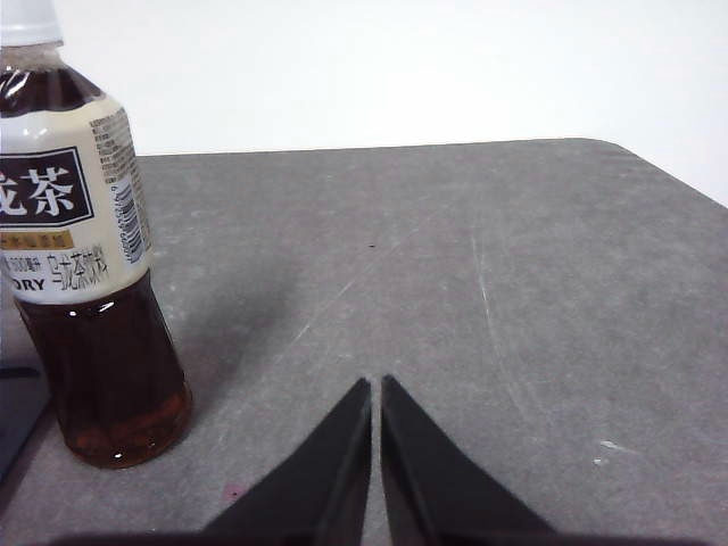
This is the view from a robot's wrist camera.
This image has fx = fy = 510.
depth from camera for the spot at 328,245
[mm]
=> 466 mm.
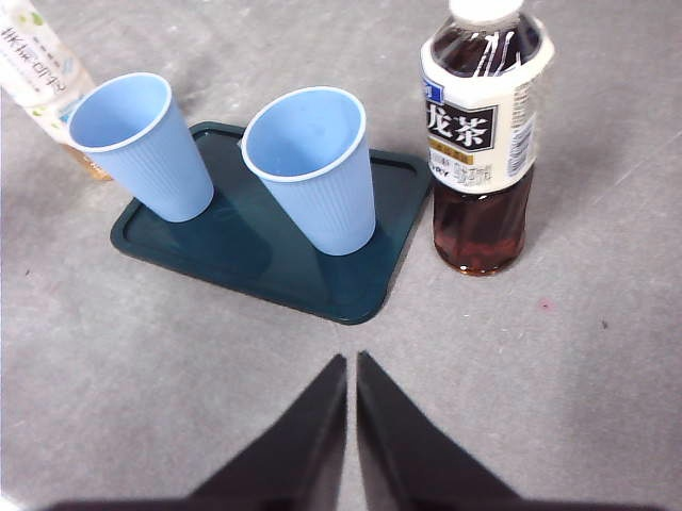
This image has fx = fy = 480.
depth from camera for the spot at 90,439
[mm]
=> 347 mm.
